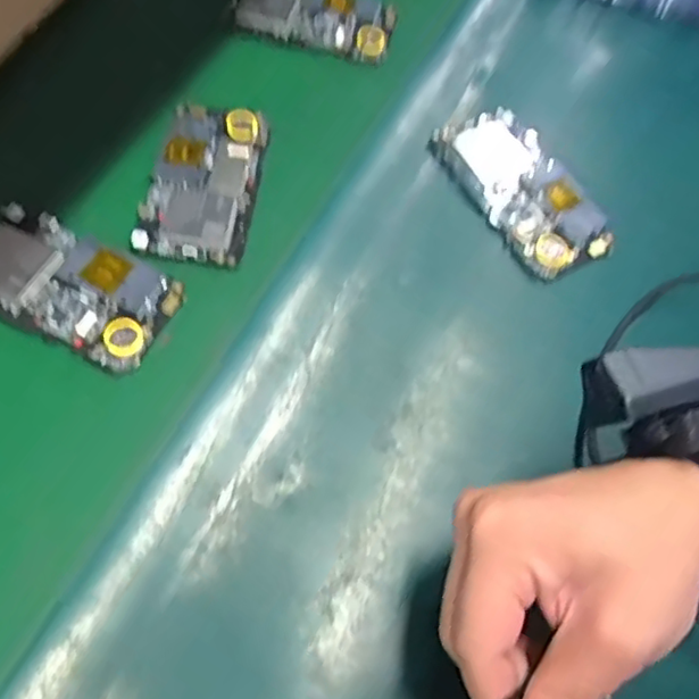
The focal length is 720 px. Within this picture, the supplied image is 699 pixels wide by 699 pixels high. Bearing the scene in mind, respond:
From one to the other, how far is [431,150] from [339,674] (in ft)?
1.067

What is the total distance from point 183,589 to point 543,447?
0.651ft

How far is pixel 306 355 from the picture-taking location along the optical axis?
1.283 feet

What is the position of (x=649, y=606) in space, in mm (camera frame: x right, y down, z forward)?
(107, 91, 258)

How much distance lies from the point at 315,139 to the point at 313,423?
23.8cm

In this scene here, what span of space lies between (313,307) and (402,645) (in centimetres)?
18.2

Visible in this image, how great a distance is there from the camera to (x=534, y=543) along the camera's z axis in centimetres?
26.3

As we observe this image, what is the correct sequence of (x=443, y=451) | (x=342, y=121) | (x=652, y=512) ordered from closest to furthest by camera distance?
(x=652, y=512), (x=443, y=451), (x=342, y=121)

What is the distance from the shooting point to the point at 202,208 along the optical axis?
435 mm

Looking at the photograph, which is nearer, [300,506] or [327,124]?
[300,506]

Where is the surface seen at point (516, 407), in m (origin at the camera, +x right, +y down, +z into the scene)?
(0.092, 0.032, 0.397)

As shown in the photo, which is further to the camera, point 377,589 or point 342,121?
point 342,121

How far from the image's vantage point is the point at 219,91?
0.538 metres

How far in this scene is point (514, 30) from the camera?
592 millimetres

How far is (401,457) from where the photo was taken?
374 mm

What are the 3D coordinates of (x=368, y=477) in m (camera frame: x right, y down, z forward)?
(0.010, 0.066, 0.366)

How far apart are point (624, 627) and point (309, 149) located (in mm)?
379

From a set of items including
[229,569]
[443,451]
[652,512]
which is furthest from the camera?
[443,451]

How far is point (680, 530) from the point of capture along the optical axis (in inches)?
10.86

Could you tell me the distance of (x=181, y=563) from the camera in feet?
1.090

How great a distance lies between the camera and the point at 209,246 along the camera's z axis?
0.422m

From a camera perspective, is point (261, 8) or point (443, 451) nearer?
point (443, 451)

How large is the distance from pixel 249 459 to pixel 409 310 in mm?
130
